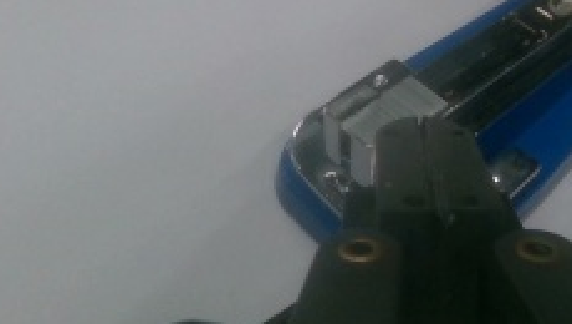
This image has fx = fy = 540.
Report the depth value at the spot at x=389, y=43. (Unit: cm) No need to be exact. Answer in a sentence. The spot at x=389, y=43 has a depth from the camera of 18 cm.
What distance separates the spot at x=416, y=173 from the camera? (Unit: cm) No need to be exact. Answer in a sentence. The camera is separated from the spot at x=416, y=173 by 8 cm.
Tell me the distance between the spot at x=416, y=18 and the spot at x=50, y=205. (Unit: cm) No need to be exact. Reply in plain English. Straight-line distance, the spot at x=416, y=18 to the spot at x=50, y=205: 13 cm.
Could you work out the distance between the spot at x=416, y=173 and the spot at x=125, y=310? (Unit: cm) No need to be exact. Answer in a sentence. The 3D distance between the spot at x=416, y=173 and the spot at x=125, y=310 comes to 8 cm.
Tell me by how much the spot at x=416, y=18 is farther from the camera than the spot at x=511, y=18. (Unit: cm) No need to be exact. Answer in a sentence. Measured from the camera, the spot at x=416, y=18 sits behind the spot at x=511, y=18 by 5 cm.
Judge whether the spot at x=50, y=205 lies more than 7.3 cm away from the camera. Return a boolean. True
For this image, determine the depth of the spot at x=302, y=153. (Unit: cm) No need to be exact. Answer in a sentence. Along the camera's viewing axis, the spot at x=302, y=153 is 14 cm out.
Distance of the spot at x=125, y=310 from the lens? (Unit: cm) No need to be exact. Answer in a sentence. From where the picture was taken, the spot at x=125, y=310 is about 14 cm away.
